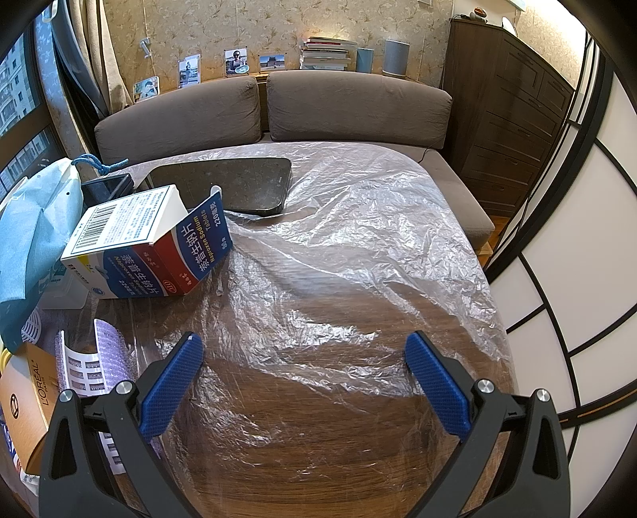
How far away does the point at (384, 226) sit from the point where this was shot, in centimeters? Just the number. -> 15.6
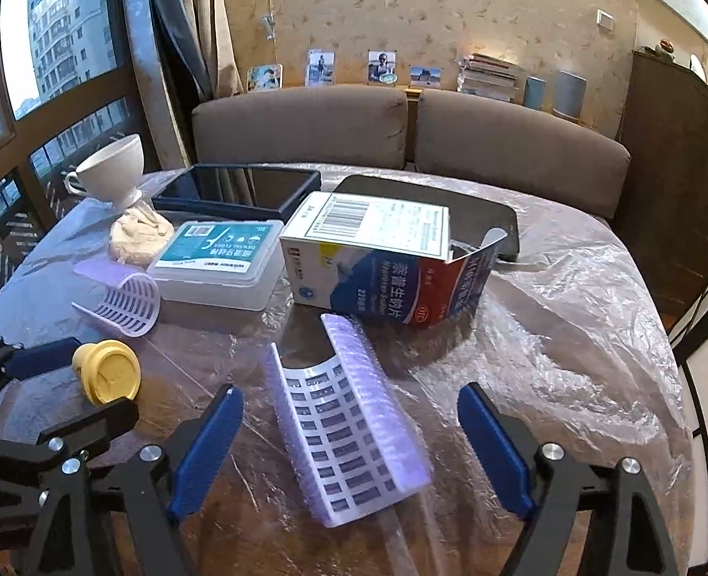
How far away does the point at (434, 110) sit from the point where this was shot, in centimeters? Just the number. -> 98.7
